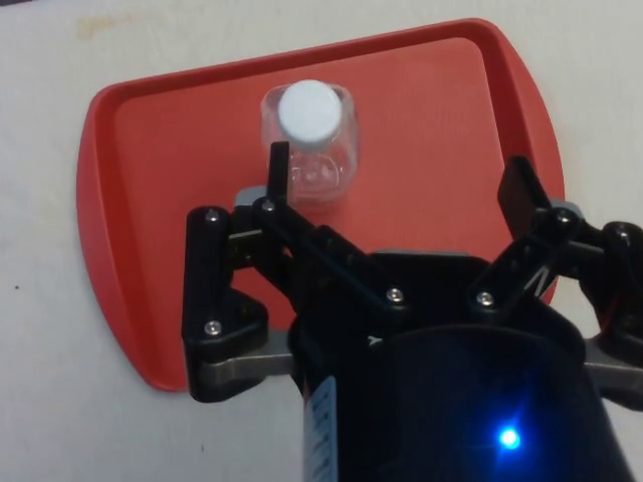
nearer the camera, the tray or the white cap = The white cap.
